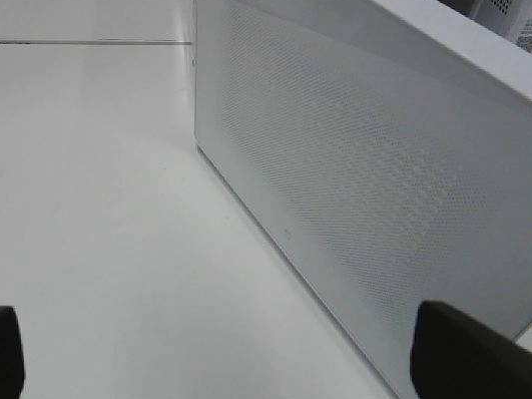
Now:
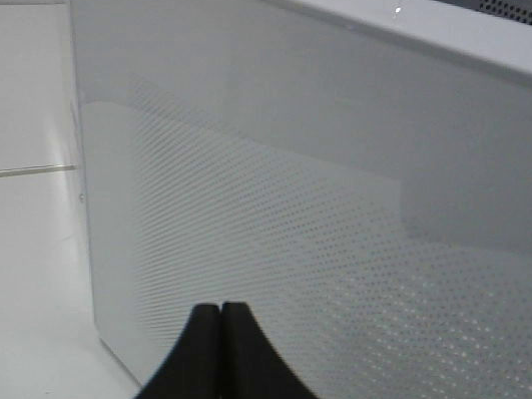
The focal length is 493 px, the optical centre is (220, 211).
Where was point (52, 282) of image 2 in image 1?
[170, 114]
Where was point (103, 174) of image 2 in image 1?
[210, 33]
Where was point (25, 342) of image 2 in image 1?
[153, 143]
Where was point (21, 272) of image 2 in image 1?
[152, 105]
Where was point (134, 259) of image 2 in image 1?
[221, 86]
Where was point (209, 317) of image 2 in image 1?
on the gripper
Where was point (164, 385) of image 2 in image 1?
on the gripper
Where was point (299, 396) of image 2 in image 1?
on the gripper
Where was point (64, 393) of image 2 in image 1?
[173, 170]
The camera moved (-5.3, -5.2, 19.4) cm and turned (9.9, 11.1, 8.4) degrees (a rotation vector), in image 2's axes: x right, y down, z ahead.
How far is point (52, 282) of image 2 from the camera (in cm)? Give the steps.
In image 1: (170, 114)
Lens distortion: small
With the camera's turn undone = (170, 114) rotated by (-9.9, -11.1, -8.4) degrees = (64, 214)
Parallax in y = 214 - 282 = -68 px
Pixels from centre = 214 - 211 = 3 px
Depth = (focal length × move down - pixels from centre × move ahead) / parallax = (493 × (-5.2) - 3 × 19.4) / (-68) = (-2563.6 - 58.2) / (-68) = -2621.8 / (-68) = 38.6 cm
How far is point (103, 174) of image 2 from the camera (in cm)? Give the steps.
In image 1: (210, 33)
Lens distortion: small
With the camera's turn undone = (210, 33) rotated by (-9.9, -11.1, -8.4) degrees = (96, 131)
Parallax in y = 131 - 174 = -43 px
Pixels from centre = 131 - 211 = -80 px
Depth = (focal length × move down - pixels from centre × move ahead) / parallax = (493 × (-5.2) - (-80) × 19.4) / (-43) = (-2563.6 - (-1552)) / (-43) = -1011.6 / (-43) = 23.5 cm
